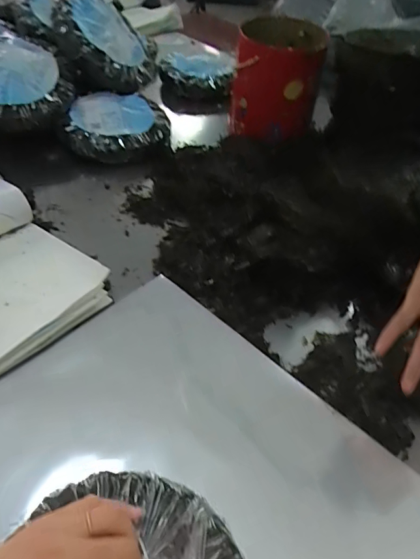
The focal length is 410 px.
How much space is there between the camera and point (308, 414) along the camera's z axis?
438mm

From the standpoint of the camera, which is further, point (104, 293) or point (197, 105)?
point (197, 105)

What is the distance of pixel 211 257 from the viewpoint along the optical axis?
561 millimetres

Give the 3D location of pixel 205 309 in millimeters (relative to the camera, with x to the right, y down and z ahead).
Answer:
(-6, 38, 515)

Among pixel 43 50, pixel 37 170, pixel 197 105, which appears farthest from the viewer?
pixel 197 105

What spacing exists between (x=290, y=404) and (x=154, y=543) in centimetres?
19.7

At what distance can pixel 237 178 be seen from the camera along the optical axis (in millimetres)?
646

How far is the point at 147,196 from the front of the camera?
26.91 inches

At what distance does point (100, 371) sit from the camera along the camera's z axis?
47.5 cm

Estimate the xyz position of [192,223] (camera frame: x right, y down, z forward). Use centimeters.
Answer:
(-2.7, -8.4, 62.6)

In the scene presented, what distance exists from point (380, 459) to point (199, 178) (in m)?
0.49

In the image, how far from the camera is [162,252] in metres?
0.58

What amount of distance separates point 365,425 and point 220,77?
31.34 inches

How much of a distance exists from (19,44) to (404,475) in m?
0.84

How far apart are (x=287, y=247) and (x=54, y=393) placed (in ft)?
1.05

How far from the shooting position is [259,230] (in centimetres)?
53.9

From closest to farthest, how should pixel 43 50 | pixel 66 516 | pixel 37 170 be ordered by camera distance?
pixel 66 516, pixel 43 50, pixel 37 170

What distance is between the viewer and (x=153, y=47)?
41.39 inches

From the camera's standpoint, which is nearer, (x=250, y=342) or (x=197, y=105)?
(x=250, y=342)

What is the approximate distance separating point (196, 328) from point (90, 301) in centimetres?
13.1

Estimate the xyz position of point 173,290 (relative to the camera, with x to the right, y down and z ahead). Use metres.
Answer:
(-0.047, 0.014, 0.526)

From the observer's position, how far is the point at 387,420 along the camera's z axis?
1.400 feet

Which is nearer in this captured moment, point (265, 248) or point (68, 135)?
point (265, 248)
